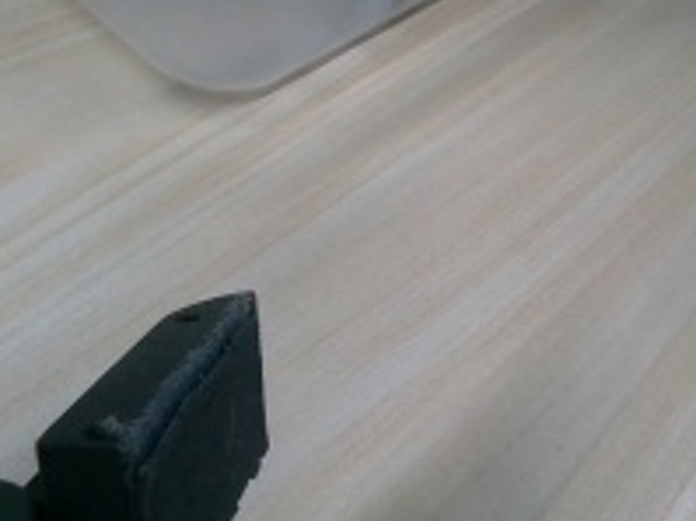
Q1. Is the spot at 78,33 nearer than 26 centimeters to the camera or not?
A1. Yes.

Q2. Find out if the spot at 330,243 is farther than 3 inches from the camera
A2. Yes.

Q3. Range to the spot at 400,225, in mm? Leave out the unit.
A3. 187

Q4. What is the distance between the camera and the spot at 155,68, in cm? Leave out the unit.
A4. 19.5

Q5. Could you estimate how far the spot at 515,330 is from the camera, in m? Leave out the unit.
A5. 0.175

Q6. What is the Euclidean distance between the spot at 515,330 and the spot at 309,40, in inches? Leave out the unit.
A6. 3.4

